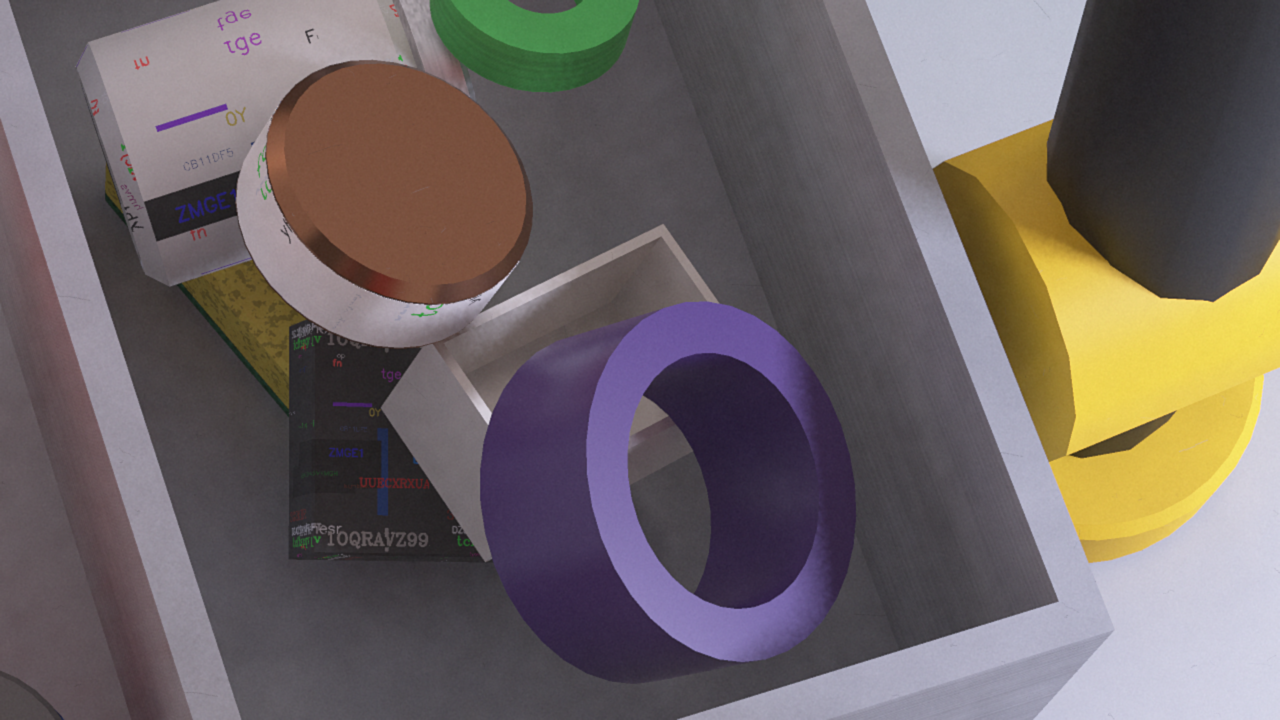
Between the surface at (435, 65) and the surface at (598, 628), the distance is 19.4 cm.
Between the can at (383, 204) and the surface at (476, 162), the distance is 3.7 cm.
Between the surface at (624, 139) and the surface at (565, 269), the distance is 5.3 cm.
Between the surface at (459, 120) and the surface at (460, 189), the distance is 2.5 cm.
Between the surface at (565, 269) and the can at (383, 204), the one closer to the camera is the can at (383, 204).
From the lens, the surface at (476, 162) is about 115.5 cm away.
